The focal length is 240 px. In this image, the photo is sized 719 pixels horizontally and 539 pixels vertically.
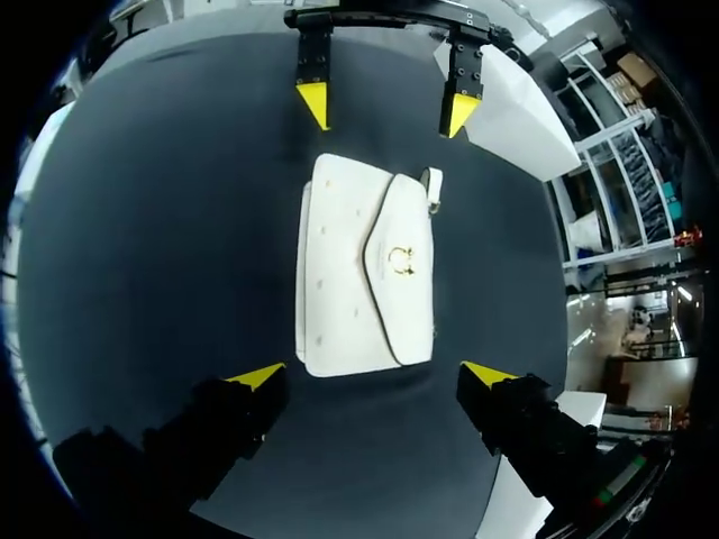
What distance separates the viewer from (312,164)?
25.7cm

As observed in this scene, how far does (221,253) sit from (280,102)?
228mm

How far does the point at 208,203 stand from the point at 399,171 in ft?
0.810

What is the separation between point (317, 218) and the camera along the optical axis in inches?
7.58

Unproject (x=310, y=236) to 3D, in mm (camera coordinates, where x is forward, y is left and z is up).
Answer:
(189, 50, 35)

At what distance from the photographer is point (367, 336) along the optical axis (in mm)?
197

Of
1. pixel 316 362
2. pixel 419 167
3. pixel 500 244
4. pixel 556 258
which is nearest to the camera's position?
pixel 316 362

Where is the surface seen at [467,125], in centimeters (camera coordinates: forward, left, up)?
(37.8, -19.3, 30.9)

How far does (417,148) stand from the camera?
0.325 m

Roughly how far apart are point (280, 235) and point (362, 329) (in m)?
0.130

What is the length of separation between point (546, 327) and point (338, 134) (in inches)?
21.11

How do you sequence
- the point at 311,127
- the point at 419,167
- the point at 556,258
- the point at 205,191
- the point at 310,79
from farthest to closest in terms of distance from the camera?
the point at 556,258 > the point at 419,167 > the point at 311,127 > the point at 205,191 > the point at 310,79

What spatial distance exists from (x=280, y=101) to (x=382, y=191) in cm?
21.8

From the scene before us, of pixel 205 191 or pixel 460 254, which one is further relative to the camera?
pixel 460 254

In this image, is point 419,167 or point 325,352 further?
point 419,167

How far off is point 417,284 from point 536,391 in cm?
16.3

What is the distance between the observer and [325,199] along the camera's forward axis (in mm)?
198

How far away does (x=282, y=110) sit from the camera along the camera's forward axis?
0.820ft

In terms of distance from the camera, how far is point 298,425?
212 mm

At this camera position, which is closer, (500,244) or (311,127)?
(311,127)

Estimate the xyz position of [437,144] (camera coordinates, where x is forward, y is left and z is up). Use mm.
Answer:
(346, -111, 227)

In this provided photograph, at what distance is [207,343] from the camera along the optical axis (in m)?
0.190

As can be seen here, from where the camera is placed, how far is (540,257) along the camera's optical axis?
1.399ft
